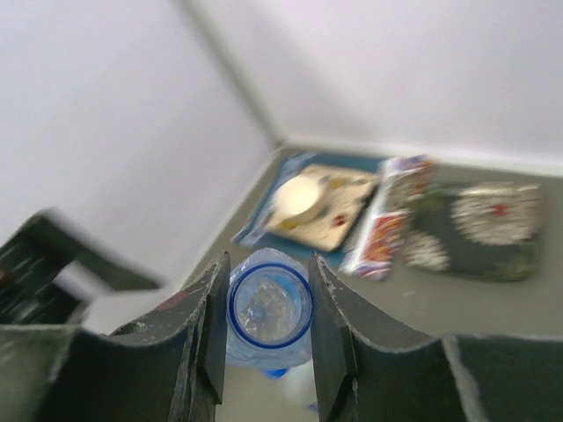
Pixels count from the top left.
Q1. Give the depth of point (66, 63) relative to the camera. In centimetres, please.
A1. 66.3 cm.

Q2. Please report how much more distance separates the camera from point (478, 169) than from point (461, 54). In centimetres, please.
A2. 12.3 cm.

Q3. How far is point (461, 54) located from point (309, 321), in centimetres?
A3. 59.4 cm.

